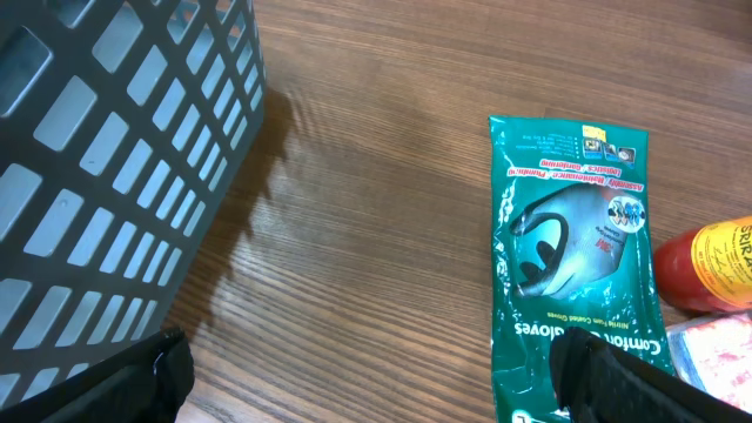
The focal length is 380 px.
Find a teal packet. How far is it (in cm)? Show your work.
Location: (572, 253)
Edge pixels: (494, 269), (651, 268)
Size in pixels = √((651 − 494)² + (269 − 268)²) = 157 px
Physical size ≈ 12.3 cm
Distance from the camera = focal length × physical size ÷ size in pixels = 380 × 12.3 ÷ 157 = 29.8 cm
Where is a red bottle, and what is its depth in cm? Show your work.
Location: (703, 260)
Edge pixels: (702, 228), (702, 310)
Size in pixels = 310 − 228 = 82 px
Physical size ≈ 6.1 cm
Distance from the camera = focal length × physical size ÷ size in pixels = 380 × 6.1 ÷ 82 = 28.3 cm
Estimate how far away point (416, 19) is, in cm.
39.6
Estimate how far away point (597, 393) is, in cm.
8.1
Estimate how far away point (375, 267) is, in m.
0.310
